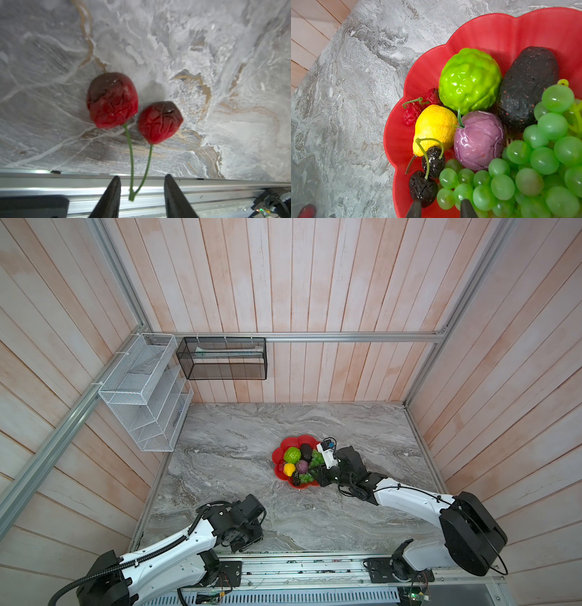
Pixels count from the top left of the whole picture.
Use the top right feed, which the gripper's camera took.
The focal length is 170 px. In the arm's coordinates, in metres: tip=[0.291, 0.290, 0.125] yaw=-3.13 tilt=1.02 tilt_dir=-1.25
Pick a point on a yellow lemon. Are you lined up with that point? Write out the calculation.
Yellow lemon: at (436, 124)
Going straight down, the gripper lands at: (481, 208)
Error right in the picture ~ -0.029 m
Error up in the picture ~ 0.075 m
Picture right, in the arm's axes = (cos(yaw), sin(yaw)) = (cos(-3.13), sin(-3.13)) = (-1.000, -0.012)
Picture up, in the arm's axes = (-sin(yaw), cos(yaw)) = (0.012, -1.000)
Move = error right * picture right + error up * picture up = -0.029 * (-1.000, -0.012) + 0.075 * (0.012, -1.000) = (0.030, -0.075) m
Target = tip + move = (0.291, 0.290) + (0.030, -0.075) = (0.321, 0.215) m
Length of the move = sqrt(0.030**2 + (-0.075)**2) = 0.081 m
Lined up (within 0.02 m)? 0.081 >= 0.02, so no
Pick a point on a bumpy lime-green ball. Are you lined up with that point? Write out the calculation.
Bumpy lime-green ball: at (470, 79)
Going straight down, the gripper lands at: (481, 208)
Error right in the picture ~ 0.017 m, ignoring height (the point only appears left of the landing spot because of the viewpoint)
Error up in the picture ~ 0.104 m
Picture right, in the arm's axes = (cos(yaw), sin(yaw)) = (cos(-3.13), sin(-3.13)) = (-1.000, -0.012)
Picture up, in the arm's axes = (-sin(yaw), cos(yaw)) = (0.012, -1.000)
Move = error right * picture right + error up * picture up = 0.017 * (-1.000, -0.012) + 0.104 * (0.012, -1.000) = (-0.016, -0.104) m
Target = tip + move = (0.291, 0.290) + (-0.016, -0.104) = (0.275, 0.186) m
Length of the move = sqrt((-0.016)**2 + (-0.104)**2) = 0.105 m
Lined up (within 0.02 m)? 0.105 >= 0.02, so no
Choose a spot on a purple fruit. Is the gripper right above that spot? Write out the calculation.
Purple fruit: at (479, 140)
Going straight down, the gripper lands at: (481, 208)
Error right in the picture ~ 0.017 m
Error up in the picture ~ 0.052 m
Picture right, in the arm's axes = (cos(yaw), sin(yaw)) = (cos(-3.13), sin(-3.13)) = (-1.000, -0.012)
Picture up, in the arm's axes = (-sin(yaw), cos(yaw)) = (0.012, -1.000)
Move = error right * picture right + error up * picture up = 0.017 * (-1.000, -0.012) + 0.052 * (0.012, -1.000) = (-0.016, -0.052) m
Target = tip + move = (0.291, 0.290) + (-0.016, -0.052) = (0.275, 0.238) m
Length of the move = sqrt((-0.016)**2 + (-0.052)**2) = 0.054 m
Lined up (within 0.02 m)? 0.054 >= 0.02, so no
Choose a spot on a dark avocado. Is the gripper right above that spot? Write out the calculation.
Dark avocado: at (528, 82)
Going straight down, the gripper lands at: (481, 208)
Error right in the picture ~ 0.066 m
Error up in the picture ~ 0.094 m
Picture right, in the arm's axes = (cos(yaw), sin(yaw)) = (cos(-3.13), sin(-3.13)) = (-1.000, -0.012)
Picture up, in the arm's axes = (-sin(yaw), cos(yaw)) = (0.012, -1.000)
Move = error right * picture right + error up * picture up = 0.066 * (-1.000, -0.012) + 0.094 * (0.012, -1.000) = (-0.065, -0.095) m
Target = tip + move = (0.291, 0.290) + (-0.065, -0.095) = (0.226, 0.195) m
Length of the move = sqrt((-0.065)**2 + (-0.095)**2) = 0.115 m
Lined up (within 0.02 m)? 0.115 >= 0.02, so no
